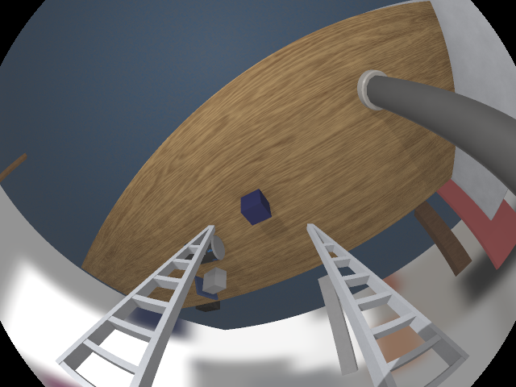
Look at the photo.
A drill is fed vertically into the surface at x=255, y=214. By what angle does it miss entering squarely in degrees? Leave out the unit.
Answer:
0
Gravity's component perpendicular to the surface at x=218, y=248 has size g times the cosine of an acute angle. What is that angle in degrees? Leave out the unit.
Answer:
88
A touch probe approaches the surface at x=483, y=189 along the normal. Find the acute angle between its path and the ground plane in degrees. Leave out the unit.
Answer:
0
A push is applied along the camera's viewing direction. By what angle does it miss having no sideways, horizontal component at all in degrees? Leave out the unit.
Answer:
37
